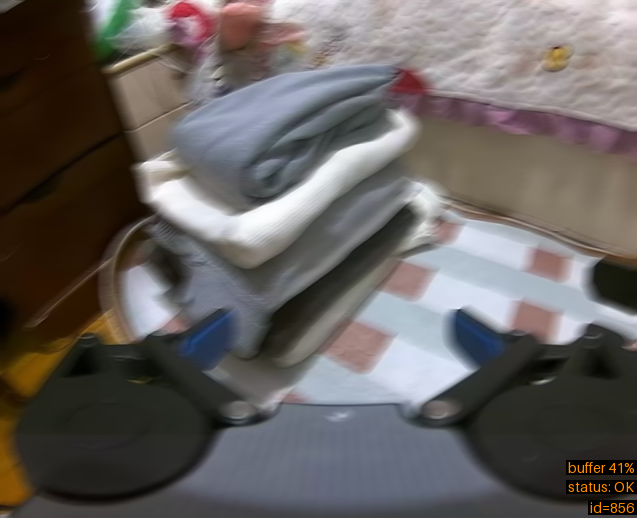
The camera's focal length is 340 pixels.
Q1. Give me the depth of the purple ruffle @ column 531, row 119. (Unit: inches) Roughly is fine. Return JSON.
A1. {"result_in": 16}

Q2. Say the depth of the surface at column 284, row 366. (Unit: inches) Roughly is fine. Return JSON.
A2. {"result_in": 15}

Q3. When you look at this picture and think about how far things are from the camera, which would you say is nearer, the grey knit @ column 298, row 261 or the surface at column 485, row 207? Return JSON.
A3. {"result": "grey knit @ column 298, row 261"}

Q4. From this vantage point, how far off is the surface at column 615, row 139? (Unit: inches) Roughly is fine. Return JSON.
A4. {"result_in": 13}

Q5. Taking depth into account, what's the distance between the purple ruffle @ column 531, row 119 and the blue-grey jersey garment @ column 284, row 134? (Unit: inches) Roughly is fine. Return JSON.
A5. {"result_in": 15}

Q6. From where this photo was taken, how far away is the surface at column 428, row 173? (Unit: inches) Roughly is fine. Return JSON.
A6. {"result_in": 26}

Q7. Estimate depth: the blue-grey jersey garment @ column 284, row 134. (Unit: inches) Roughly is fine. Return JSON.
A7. {"result_in": 11}

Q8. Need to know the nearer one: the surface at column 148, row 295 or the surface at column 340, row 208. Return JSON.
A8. {"result": "surface at column 340, row 208"}

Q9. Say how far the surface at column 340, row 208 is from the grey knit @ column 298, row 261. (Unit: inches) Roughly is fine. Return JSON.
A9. {"result_in": 3}

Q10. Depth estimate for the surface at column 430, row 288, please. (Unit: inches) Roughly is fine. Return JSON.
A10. {"result_in": 18}

